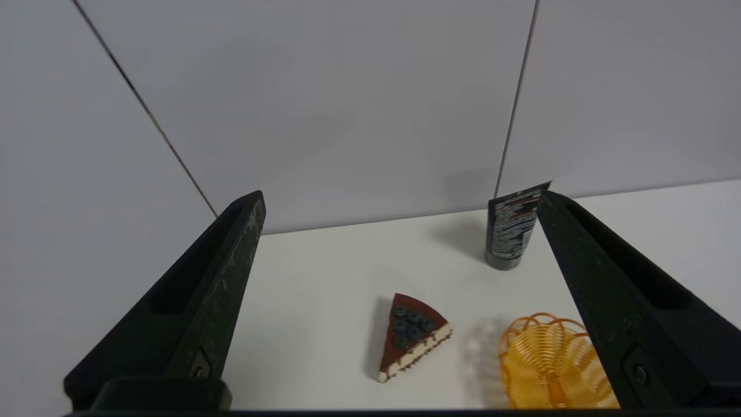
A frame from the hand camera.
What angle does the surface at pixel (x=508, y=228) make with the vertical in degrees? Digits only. 9
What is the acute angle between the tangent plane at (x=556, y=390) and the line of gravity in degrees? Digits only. 88
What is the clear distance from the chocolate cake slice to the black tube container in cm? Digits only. 11.1
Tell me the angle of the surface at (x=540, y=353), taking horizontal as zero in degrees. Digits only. 36
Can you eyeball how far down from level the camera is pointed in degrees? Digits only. 49
